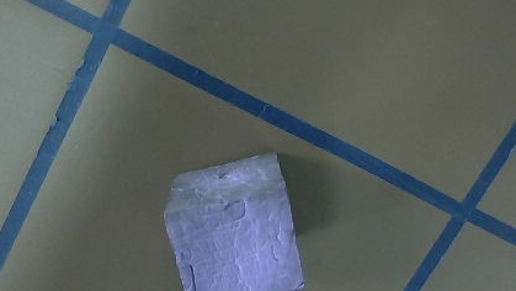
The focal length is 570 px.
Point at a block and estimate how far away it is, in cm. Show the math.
Pixel: (228, 220)
Edge pixels: (172, 246), (291, 220)
Apparent size = sqrt((291 - 172)^2 + (246 - 220)^2) = 122 px
True size: about 6.1 cm
Depth = focal length * true size / apparent size = 570 * 6.1 / 122 = 28.5 cm
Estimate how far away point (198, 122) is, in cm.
33.0
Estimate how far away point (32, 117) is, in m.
0.323
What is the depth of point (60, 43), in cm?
31.4
